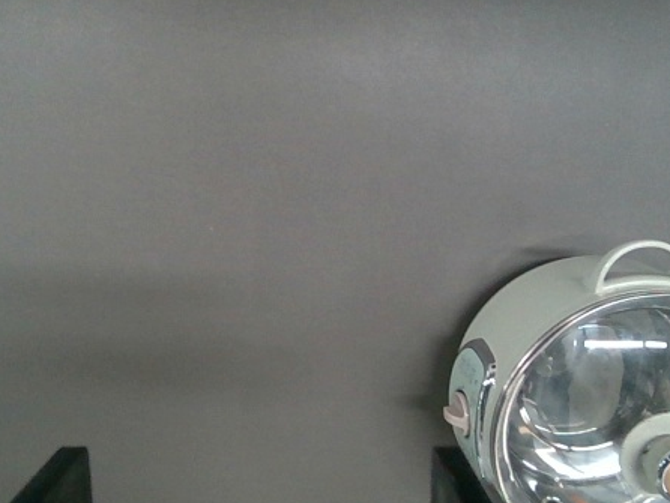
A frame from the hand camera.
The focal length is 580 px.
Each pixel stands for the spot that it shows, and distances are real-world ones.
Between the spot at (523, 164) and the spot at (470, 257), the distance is 99 mm.
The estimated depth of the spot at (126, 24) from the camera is 511 mm.
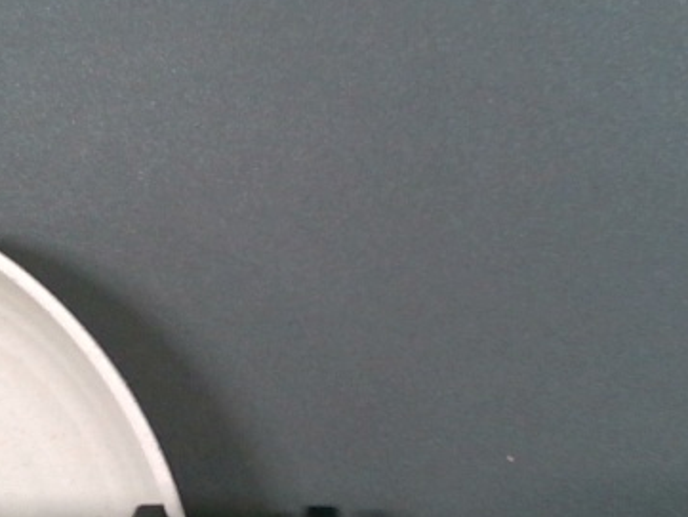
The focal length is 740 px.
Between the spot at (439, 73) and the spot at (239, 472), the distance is 103 mm.
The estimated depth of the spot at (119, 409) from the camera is 152 mm.
